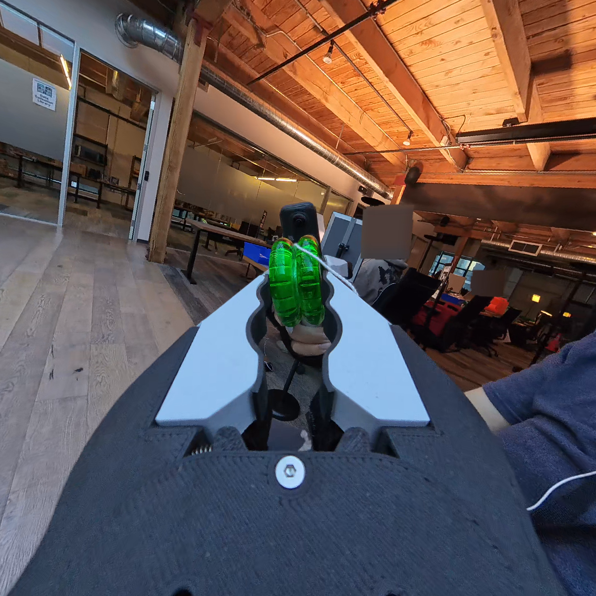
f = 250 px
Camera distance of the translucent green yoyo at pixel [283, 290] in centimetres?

13 cm

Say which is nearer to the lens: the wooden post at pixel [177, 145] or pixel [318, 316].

Pixel [318, 316]

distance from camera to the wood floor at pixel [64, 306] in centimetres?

172 cm

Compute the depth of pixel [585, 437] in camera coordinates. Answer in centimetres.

23 cm

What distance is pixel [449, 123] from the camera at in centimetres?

405 cm

